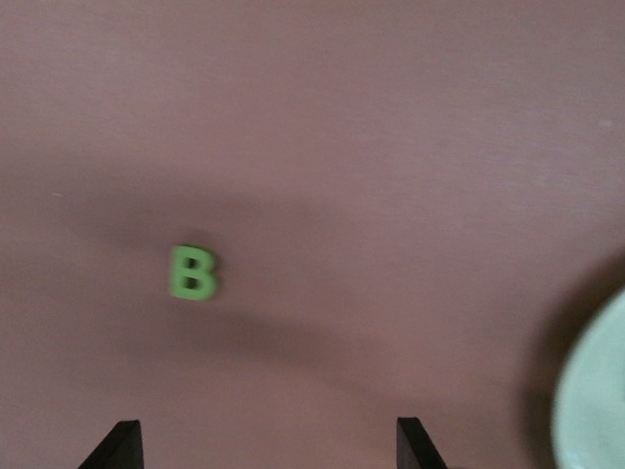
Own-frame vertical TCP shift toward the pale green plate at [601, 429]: down
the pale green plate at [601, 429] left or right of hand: right
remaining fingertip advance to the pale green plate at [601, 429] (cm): 7.7
